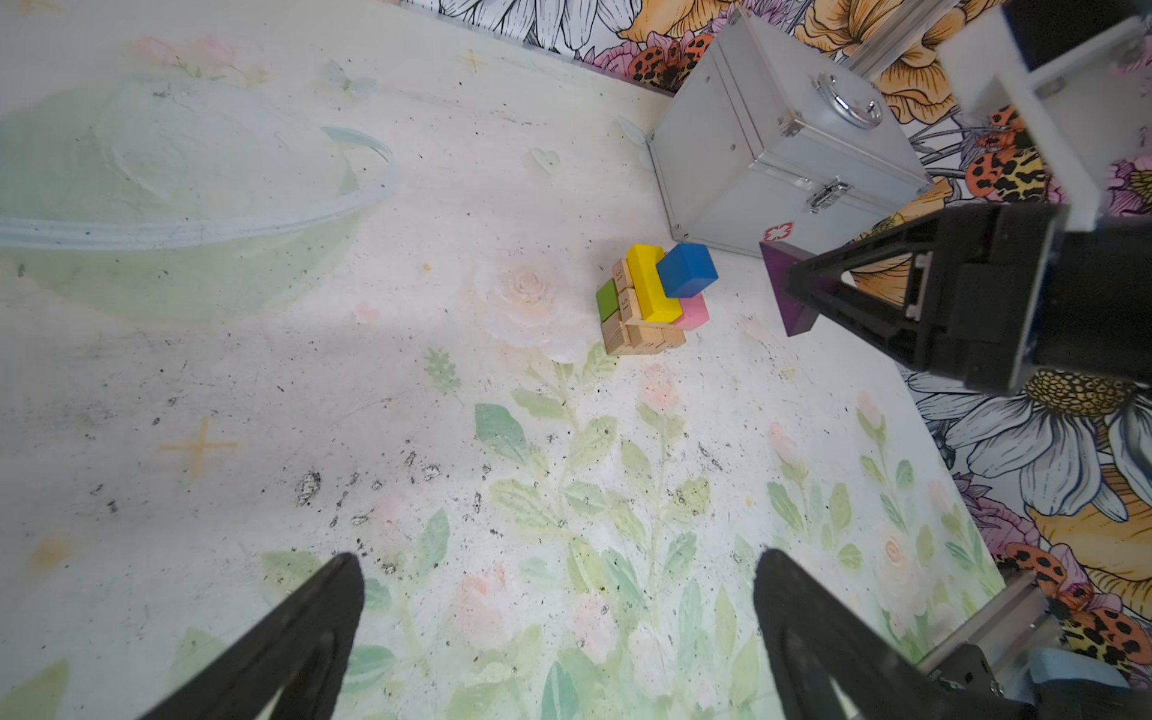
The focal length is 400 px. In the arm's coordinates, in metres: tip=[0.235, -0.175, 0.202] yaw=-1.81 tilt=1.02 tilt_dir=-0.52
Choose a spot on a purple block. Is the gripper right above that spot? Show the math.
Purple block: pixel (782, 256)
Going straight down, the gripper lands at: (428, 581)
Error right in the image ≈ 0.156 m
Error up in the image ≈ 0.158 m
Image right, in the arm's axes = (cos(yaw), sin(yaw)) = (cos(-1.81), sin(-1.81)) = (-0.237, -0.972)
Image up, in the arm's axes = (-sin(yaw), cos(yaw)) = (0.972, -0.237)
Move = error right × image right + error up × image up = 0.156 × (-0.237, -0.972) + 0.158 × (0.972, -0.237) = (0.117, -0.189) m
New position = tip + move = (0.235, -0.175) + (0.117, -0.189) = (0.352, -0.364) m
Distance to move = √(0.117² + (-0.189)²) = 0.222 m
Lined up (within 0.02 m)? 0.222 ≥ 0.02, so no
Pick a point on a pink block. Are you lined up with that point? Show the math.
Pink block: pixel (693, 318)
Going straight down, the gripper lands at: (428, 581)
Error right in the image ≈ 0.175 m
Error up in the image ≈ 0.177 m
Image right, in the arm's axes = (cos(yaw), sin(yaw)) = (cos(-1.81), sin(-1.81)) = (-0.237, -0.972)
Image up, in the arm's axes = (-sin(yaw), cos(yaw)) = (0.972, -0.237)
Move = error right × image right + error up × image up = 0.175 × (-0.237, -0.972) + 0.177 × (0.972, -0.237) = (0.131, -0.212) m
New position = tip + move = (0.235, -0.175) + (0.131, -0.212) = (0.366, -0.387) m
Distance to move = √(0.131² + (-0.212)²) = 0.249 m
Lined up (within 0.02 m)? 0.249 ≥ 0.02, so no
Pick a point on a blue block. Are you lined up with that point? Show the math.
Blue block: pixel (686, 268)
Going straight down, the gripper lands at: (428, 581)
Error right in the image ≈ 0.144 m
Error up in the image ≈ 0.193 m
Image right, in the arm's axes = (cos(yaw), sin(yaw)) = (cos(-1.81), sin(-1.81)) = (-0.237, -0.972)
Image up, in the arm's axes = (-sin(yaw), cos(yaw)) = (0.972, -0.237)
Move = error right × image right + error up × image up = 0.144 × (-0.237, -0.972) + 0.193 × (0.972, -0.237) = (0.153, -0.186) m
New position = tip + move = (0.235, -0.175) + (0.153, -0.186) = (0.388, -0.361) m
Distance to move = √(0.153² + (-0.186)²) = 0.241 m
Lined up (within 0.02 m)? 0.241 ≥ 0.02, so no
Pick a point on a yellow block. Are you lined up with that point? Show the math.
Yellow block: pixel (657, 306)
Going straight down, the gripper lands at: (428, 581)
Error right in the image ≈ 0.136 m
Error up in the image ≈ 0.175 m
Image right, in the arm's axes = (cos(yaw), sin(yaw)) = (cos(-1.81), sin(-1.81)) = (-0.237, -0.972)
Image up, in the arm's axes = (-sin(yaw), cos(yaw)) = (0.972, -0.237)
Move = error right × image right + error up × image up = 0.136 × (-0.237, -0.972) + 0.175 × (0.972, -0.237) = (0.138, -0.174) m
New position = tip + move = (0.235, -0.175) + (0.138, -0.174) = (0.373, -0.349) m
Distance to move = √(0.138² + (-0.174)²) = 0.222 m
Lined up (within 0.02 m)? 0.222 ≥ 0.02, so no
